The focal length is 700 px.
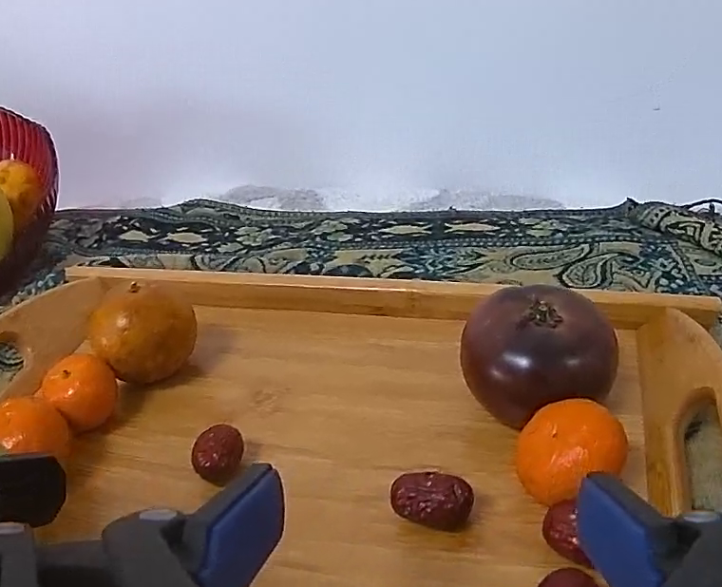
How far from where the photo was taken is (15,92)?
0.660 meters

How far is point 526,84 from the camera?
54.3 centimetres

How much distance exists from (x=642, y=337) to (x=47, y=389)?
10.99 inches

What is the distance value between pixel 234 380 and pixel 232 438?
0.063 metres

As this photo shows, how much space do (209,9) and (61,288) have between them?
12.18 inches

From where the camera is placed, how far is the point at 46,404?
0.911 ft

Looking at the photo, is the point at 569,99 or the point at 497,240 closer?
the point at 497,240

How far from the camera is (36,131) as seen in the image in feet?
1.728

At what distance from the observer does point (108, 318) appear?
319 mm

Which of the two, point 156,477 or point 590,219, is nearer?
point 156,477

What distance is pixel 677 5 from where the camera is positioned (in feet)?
1.575

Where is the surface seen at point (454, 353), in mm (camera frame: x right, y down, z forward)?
(44, 28, 333)

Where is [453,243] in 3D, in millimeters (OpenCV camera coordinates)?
(62, -34, 477)

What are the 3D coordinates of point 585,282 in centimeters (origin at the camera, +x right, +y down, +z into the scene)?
(13.1, -0.7, 40.1)

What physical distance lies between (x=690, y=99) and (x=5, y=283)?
1.776ft

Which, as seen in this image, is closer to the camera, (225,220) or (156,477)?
(156,477)

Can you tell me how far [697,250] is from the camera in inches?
17.03

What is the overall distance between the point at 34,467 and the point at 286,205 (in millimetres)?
461

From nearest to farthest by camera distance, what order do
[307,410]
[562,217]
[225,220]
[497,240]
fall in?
[307,410] → [497,240] → [562,217] → [225,220]

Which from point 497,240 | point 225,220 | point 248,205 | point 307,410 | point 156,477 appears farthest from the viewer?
point 248,205

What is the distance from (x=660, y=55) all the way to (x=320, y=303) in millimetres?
345

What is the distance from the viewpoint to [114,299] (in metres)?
0.325

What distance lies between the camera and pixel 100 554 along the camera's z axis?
3.36 inches
